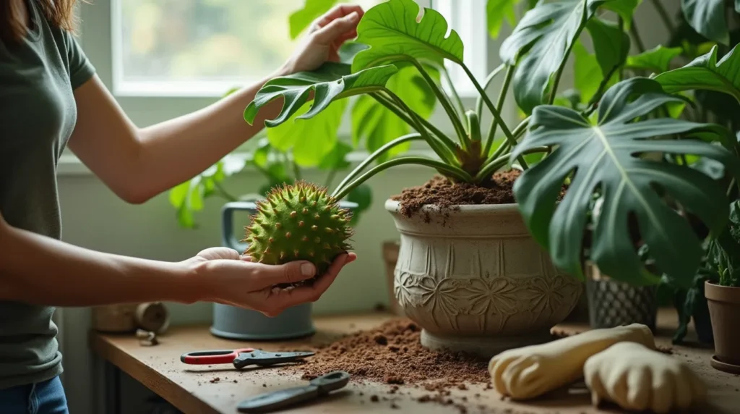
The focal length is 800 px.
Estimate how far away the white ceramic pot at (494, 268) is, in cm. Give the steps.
Opposite edges: (392, 284), (582, 284)
True span ≈ 27.9 cm
Span in the image = 582 - 392 = 190 px
Depth = focal length · true span / span in the image = 800 · 27.9 / 190 = 117.5 cm
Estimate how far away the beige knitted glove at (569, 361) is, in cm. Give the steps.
Opposite edges: (491, 381), (654, 341)
True span ≈ 20.7 cm
Span in the image = √((654 - 491)² + (381 - 341)²) = 168 px
Depth = focal length · true span / span in the image = 800 · 20.7 / 168 = 98.6 cm
